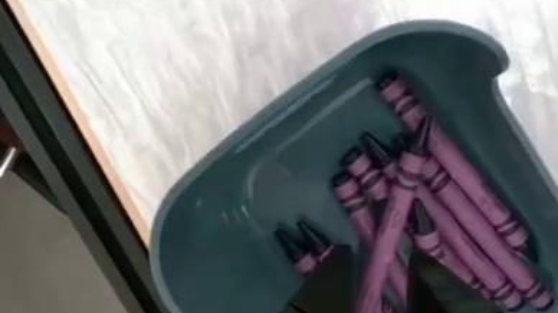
Estimate depth: the blue-grey bin near (226,221). Measure in millimetres. A rough figure will do.
167 mm
Tell me the distance from the viewpoint to the surface at (525,303). Measure in millimetres. A rough figure will do.
166 mm
From where this photo was taken, how far away is the surface at (537,0), in millimetres? A rough figure will do.
152 mm
Give the depth of the surface at (79,61) relative to the camera. Measure in millimetres. A rough figure will do.
175 mm
distance camera the surface at (249,150)
Measure in millimetres. A rough figure will do.
159 mm
what is distance of the surface at (173,23) to the camera
Measure in millimetres. A rough figure will do.
168 mm
What's the distance from my viewpoint to the surface at (187,83), in millimetres? A rough figure will do.
172 mm
